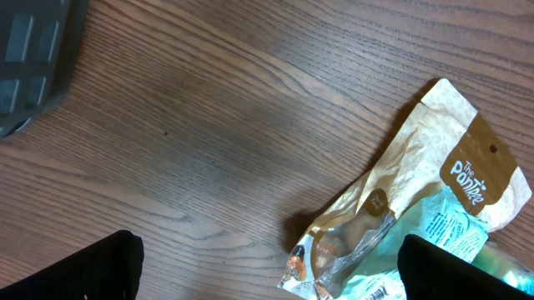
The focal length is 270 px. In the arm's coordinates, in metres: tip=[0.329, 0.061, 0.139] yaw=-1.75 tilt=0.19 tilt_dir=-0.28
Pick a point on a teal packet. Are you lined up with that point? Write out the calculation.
Teal packet: pixel (436, 220)
Going straight down, the gripper lands at: (263, 145)
Gap right in the image ~ 0.128 m
Gap up in the image ~ -0.042 m
Image right, in the arm's axes = (cos(yaw), sin(yaw)) = (cos(-1.75), sin(-1.75)) = (-0.178, -0.984)
Image up, in the arm's axes = (-sin(yaw), cos(yaw)) = (0.984, -0.178)
Move = gap right * image right + gap up * image up = 0.128 * (-0.178, -0.984) + (-0.042) * (0.984, -0.178) = (-0.064, -0.118) m
Goal = tip + move = (0.329, 0.061) + (-0.064, -0.118) = (0.265, -0.057) m
Distance to move = sqrt((-0.064)**2 + (-0.118)**2) = 0.134 m
Lined up (within 0.02 m)? 0.134 >= 0.02, so no
